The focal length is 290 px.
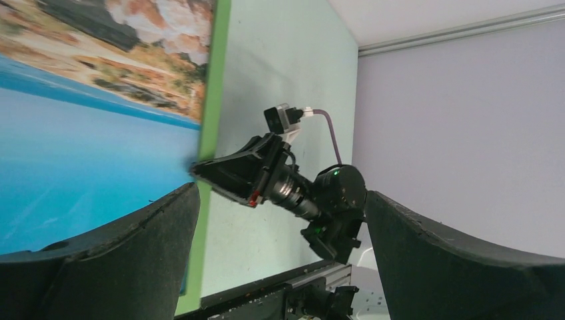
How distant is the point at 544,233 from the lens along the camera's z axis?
2.311 feet

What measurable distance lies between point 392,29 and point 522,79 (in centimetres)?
38.2

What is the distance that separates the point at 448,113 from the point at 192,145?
80.4 cm

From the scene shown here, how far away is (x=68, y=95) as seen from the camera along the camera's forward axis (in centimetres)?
25.9

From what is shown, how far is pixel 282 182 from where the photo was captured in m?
0.386

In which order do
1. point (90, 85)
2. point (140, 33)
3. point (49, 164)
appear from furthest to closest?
point (140, 33), point (90, 85), point (49, 164)

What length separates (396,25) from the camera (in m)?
0.874

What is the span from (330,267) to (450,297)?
31.99 inches

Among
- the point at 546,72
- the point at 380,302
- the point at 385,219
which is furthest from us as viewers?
the point at 546,72

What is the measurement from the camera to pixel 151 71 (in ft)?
1.022

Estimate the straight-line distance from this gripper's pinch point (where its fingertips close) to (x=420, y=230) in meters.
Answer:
0.075

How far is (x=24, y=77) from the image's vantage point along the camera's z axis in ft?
0.776

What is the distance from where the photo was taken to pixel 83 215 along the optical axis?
0.270m

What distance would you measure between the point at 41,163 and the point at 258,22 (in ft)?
1.391

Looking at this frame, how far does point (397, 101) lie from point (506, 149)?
334 millimetres

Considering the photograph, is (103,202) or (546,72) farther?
(546,72)

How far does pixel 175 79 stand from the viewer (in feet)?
1.091

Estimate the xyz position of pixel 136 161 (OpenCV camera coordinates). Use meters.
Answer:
(-0.157, 0.001, 0.303)

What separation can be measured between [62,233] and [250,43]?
0.408m

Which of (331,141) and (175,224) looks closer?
(175,224)

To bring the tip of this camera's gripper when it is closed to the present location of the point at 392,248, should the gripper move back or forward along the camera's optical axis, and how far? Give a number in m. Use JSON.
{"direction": "back", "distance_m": 0.041}

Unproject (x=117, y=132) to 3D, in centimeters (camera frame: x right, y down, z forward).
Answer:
(-16.9, -2.9, 28.9)

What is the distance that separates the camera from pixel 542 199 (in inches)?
28.18

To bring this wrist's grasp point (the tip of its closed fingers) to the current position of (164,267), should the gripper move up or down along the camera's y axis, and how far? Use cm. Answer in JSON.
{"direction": "down", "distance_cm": 2.2}

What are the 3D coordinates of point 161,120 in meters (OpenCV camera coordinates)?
(-0.137, -0.046, 0.320)

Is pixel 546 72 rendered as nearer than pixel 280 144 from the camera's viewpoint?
No

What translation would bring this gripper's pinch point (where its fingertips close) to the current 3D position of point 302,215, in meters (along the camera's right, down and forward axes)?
(0.029, 0.062, 0.272)
